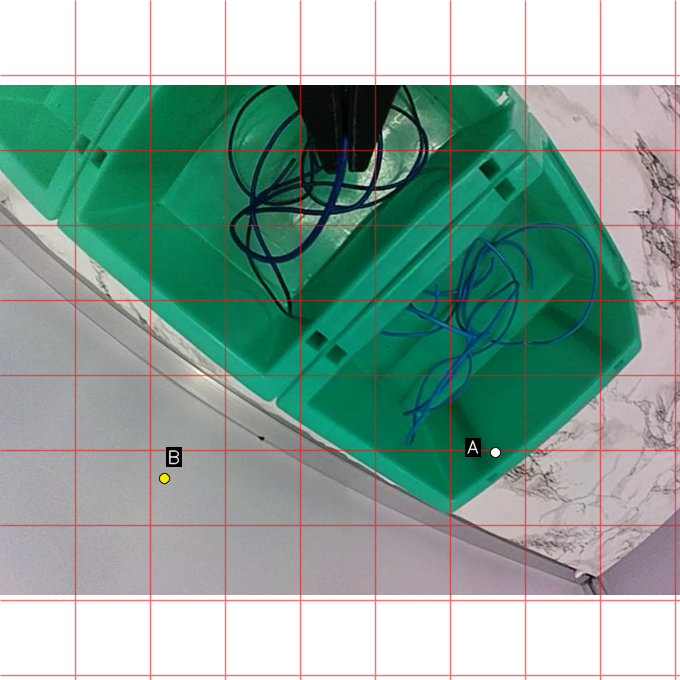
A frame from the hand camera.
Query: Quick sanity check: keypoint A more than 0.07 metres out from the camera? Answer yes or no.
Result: yes
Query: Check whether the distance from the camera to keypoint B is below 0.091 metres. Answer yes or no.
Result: no
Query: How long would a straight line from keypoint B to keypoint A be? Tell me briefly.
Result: About 0.183 metres, straight-line.
